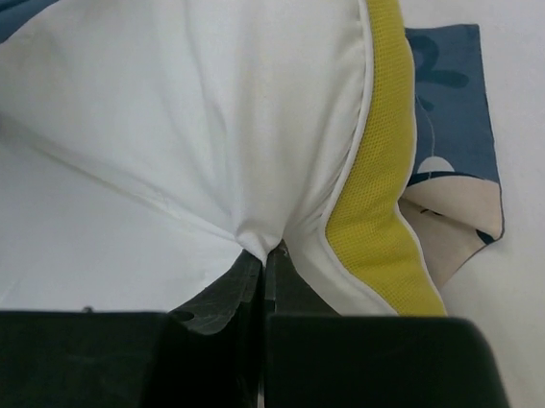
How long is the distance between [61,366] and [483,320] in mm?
274

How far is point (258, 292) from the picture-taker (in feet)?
0.308

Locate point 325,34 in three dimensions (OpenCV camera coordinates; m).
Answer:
(0.020, -0.066, 0.143)

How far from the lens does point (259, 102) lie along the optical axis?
14.9 centimetres

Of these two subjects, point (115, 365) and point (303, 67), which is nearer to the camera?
point (115, 365)

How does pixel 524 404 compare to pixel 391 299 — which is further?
pixel 524 404

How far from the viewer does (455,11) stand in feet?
0.866

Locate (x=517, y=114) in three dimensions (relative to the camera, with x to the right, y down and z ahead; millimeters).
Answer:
(169, -62, 251)

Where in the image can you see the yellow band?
(375,182)

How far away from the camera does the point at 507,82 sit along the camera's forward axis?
0.833 ft

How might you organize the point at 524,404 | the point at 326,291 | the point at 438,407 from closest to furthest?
the point at 438,407 < the point at 326,291 < the point at 524,404

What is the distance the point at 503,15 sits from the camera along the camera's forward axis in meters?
0.257

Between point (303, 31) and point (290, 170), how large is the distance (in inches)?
2.20

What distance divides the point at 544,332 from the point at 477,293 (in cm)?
4.6

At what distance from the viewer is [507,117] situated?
252 mm

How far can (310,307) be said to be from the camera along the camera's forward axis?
80 mm

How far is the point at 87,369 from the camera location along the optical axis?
0.099ft
